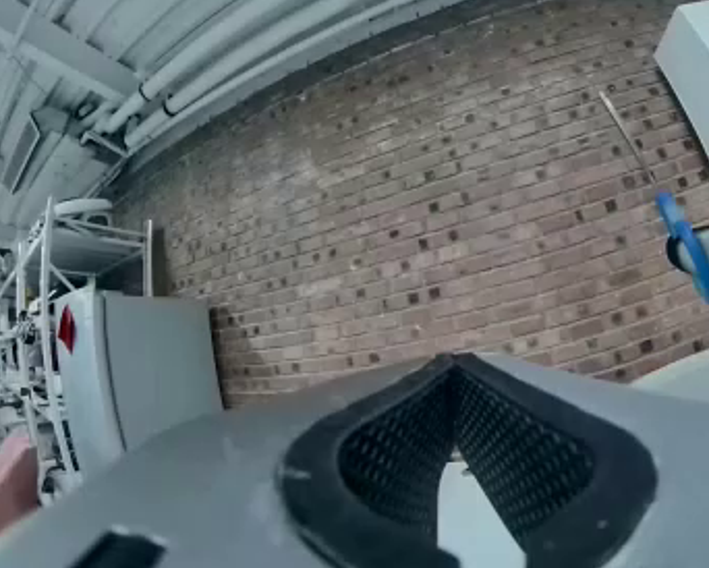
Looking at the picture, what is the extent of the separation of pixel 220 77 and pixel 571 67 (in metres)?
1.600

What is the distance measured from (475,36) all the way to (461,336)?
120.9cm

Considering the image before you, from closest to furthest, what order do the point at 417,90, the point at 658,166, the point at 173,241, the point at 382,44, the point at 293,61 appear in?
the point at 658,166 → the point at 417,90 → the point at 382,44 → the point at 293,61 → the point at 173,241

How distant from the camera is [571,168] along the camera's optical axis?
2.675 ft

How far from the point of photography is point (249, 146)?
1.539 meters

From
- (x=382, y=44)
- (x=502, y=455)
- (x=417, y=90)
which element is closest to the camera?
(x=502, y=455)

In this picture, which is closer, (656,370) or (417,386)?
(417,386)

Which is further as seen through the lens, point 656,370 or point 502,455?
point 656,370

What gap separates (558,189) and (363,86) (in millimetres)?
946

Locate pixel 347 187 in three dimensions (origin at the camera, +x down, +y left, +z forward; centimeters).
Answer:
(-38.3, 3.9, 124.1)

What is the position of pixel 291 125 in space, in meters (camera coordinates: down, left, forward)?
(-0.735, 0.335, 1.405)

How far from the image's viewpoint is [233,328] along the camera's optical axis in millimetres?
1553

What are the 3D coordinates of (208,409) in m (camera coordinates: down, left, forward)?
(0.563, 0.653, 1.421)

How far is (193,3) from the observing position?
1.228 meters

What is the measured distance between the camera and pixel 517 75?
882mm

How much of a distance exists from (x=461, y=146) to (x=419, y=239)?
1.244ft

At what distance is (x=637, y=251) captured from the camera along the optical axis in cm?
72.6

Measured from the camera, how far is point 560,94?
808mm

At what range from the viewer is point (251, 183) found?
1.511 meters

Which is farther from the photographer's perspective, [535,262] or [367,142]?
[367,142]

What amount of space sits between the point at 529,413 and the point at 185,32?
2.204m

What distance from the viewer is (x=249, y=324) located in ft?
4.909

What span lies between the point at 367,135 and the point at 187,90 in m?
1.041
